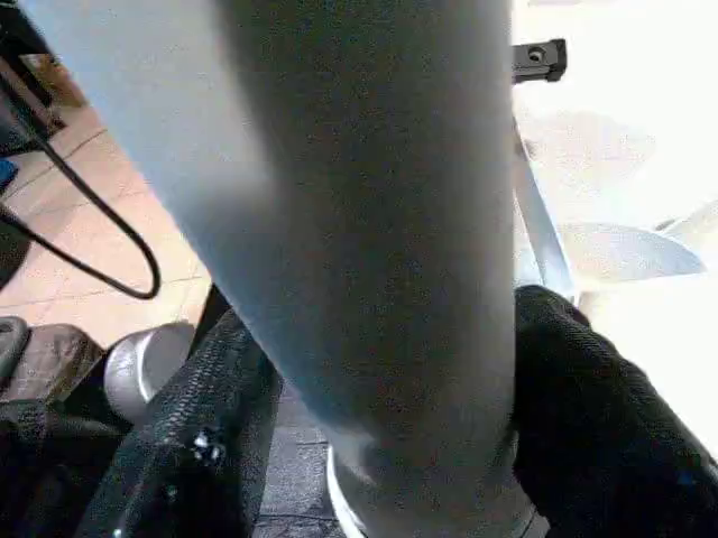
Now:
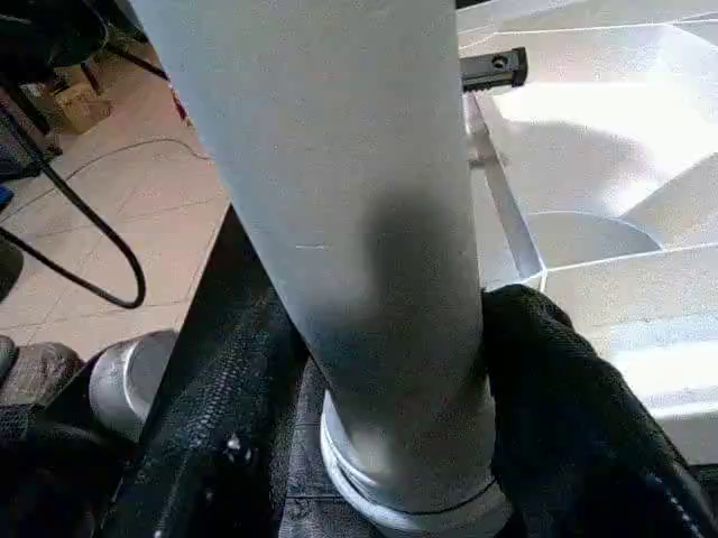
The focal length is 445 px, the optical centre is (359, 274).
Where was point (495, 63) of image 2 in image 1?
[531, 55]
